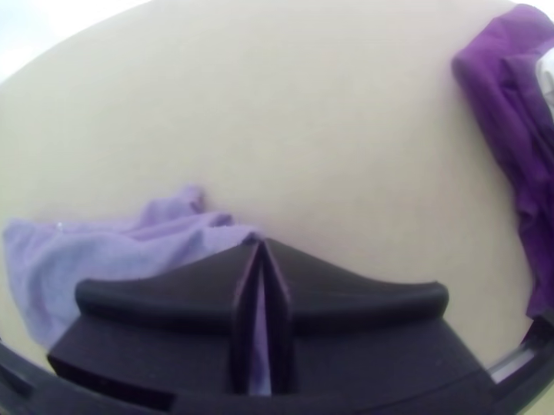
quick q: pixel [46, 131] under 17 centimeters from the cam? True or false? false
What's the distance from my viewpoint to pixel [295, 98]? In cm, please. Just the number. 18.1
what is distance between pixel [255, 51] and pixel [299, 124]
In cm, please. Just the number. 7.8
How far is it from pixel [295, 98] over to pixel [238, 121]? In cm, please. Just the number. 4.5
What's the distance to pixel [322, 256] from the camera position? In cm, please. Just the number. 16.9
